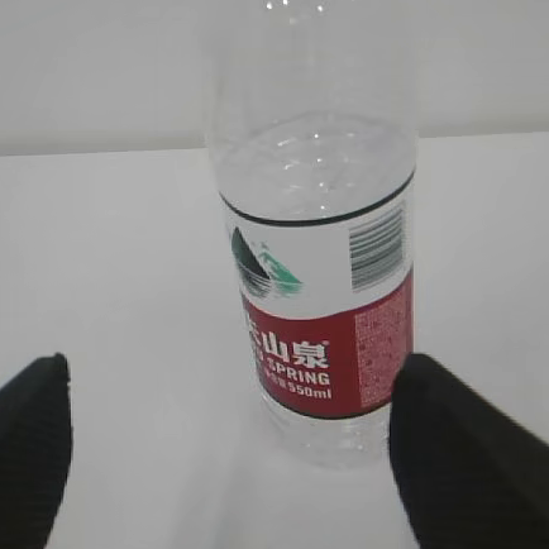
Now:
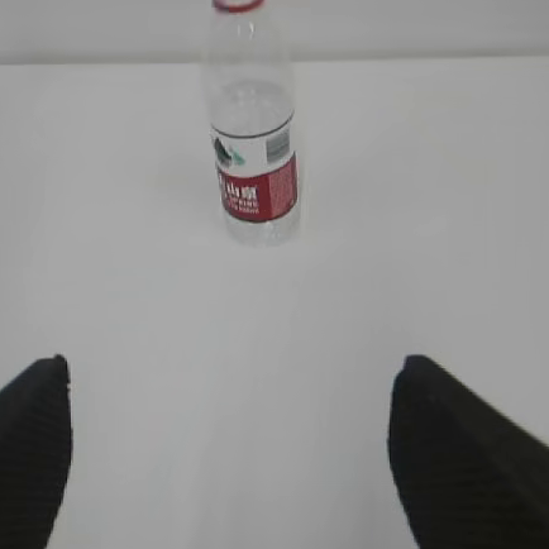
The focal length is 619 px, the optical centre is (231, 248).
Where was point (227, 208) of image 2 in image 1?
[265, 384]
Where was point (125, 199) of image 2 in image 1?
[93, 356]
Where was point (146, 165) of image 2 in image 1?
[139, 298]
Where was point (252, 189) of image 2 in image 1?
[316, 345]
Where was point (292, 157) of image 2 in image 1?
[408, 277]
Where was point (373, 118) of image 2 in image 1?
[528, 225]
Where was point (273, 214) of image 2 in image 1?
[364, 402]
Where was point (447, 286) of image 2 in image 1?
out of view
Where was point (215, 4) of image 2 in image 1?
out of view
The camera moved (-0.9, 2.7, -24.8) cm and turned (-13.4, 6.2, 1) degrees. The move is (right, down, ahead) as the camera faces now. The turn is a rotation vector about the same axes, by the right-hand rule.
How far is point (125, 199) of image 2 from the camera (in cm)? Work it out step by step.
In image 1: (93, 356)
Lens distortion: small
Corrected for the turn = (93, 356) rotated by (13.4, -6.2, -1) degrees = (24, 214)
Shift in x = 24 − 125 = -101 px
Pixels from centre = 24 − 231 = -207 px
Depth = (focal length × move right − pixels from centre × move ahead) / shift = (619 × (-0.9) − (-207) × (-24.8)) / (-101) = (-557.1 − 5133.6) / (-101) = -5690.7 / (-101) = 56.3 cm
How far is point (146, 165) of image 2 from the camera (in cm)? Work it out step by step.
In image 1: (139, 298)
Lens distortion: small
Corrected for the turn = (139, 298) rotated by (13.4, -6.2, -1) degrees = (67, 154)
Shift in x = 67 − 146 = -79 px
Pixels from centre = 67 − 231 = -164 px
Depth = (focal length × move right − pixels from centre × move ahead) / shift = (619 × (-0.9) − (-164) × (-24.8)) / (-79) = (-557.1 − 4067.2) / (-79) = -4624.3 / (-79) = 58.5 cm
